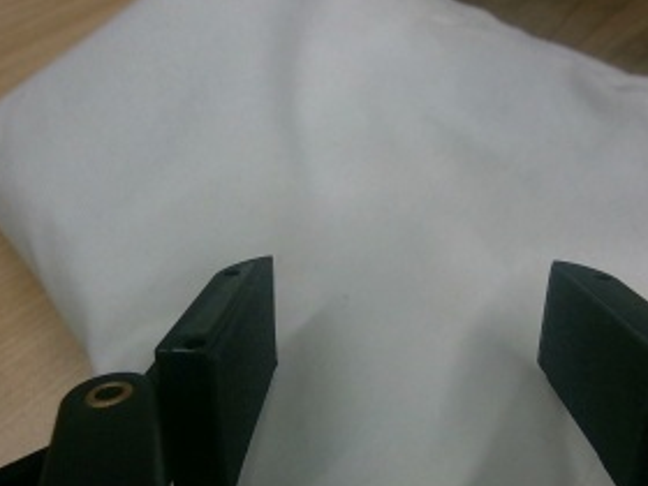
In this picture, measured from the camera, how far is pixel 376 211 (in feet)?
0.423

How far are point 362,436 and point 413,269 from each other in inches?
1.80

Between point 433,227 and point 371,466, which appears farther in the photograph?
point 433,227

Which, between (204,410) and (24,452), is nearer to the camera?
(204,410)

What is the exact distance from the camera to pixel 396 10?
17.1cm

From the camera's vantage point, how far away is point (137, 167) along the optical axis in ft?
0.364

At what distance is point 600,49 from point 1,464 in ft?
0.788

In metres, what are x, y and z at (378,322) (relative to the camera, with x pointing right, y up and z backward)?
(0.011, -0.016, -0.099)

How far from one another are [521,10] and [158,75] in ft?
0.542

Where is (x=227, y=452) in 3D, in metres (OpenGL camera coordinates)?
(-0.013, -0.029, -0.070)

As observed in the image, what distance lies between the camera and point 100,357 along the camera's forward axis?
0.306 ft

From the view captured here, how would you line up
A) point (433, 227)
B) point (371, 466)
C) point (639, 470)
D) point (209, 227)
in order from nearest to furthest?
point (639, 470), point (371, 466), point (209, 227), point (433, 227)

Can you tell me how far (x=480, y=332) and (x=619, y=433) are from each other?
34 mm

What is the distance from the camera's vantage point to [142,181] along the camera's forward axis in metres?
0.109

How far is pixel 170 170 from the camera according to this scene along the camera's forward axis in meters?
0.112

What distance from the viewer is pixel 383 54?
15.9 centimetres

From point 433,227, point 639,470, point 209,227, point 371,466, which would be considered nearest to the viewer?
point 639,470

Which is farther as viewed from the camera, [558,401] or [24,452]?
[24,452]

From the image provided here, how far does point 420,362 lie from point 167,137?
0.075m

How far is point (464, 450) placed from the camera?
0.087 meters

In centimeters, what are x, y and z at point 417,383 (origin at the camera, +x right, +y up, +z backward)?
(2.0, -2.9, -10.3)

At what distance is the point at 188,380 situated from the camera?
0.218 ft
